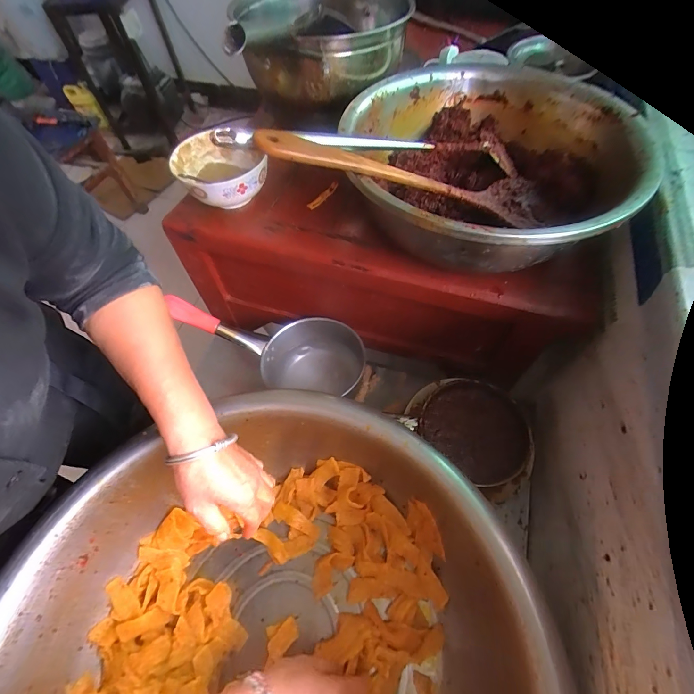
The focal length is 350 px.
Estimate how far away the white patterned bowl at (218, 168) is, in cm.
52.1
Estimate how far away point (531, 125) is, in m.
0.396
